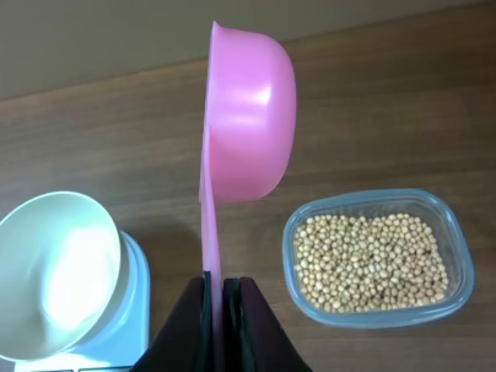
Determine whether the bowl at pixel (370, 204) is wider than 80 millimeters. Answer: Yes
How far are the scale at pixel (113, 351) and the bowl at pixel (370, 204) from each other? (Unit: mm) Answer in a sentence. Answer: It's about 307 millimeters.
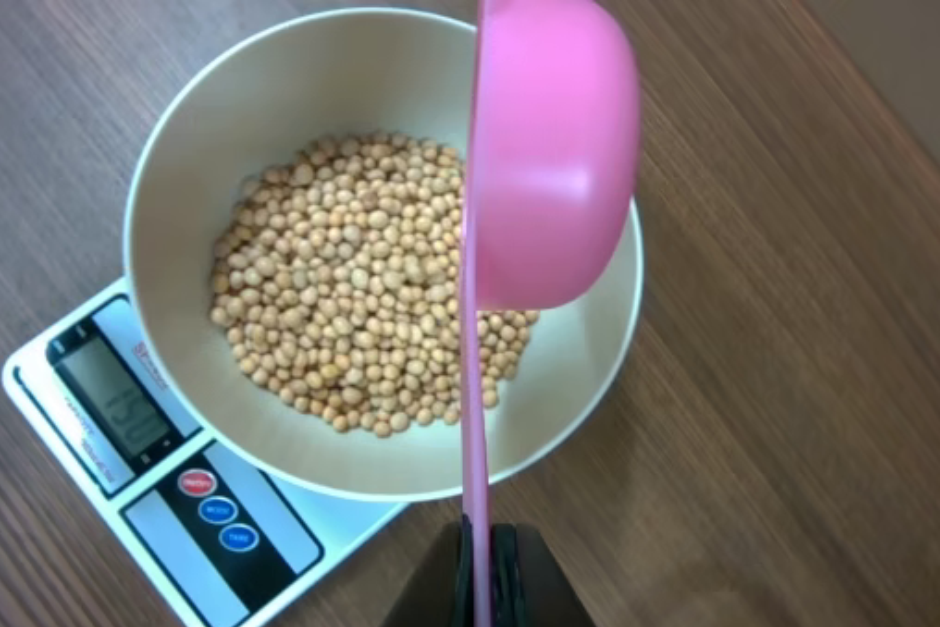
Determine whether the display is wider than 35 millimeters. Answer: No
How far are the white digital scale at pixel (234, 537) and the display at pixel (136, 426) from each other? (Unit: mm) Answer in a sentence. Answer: It's about 61 millimeters.
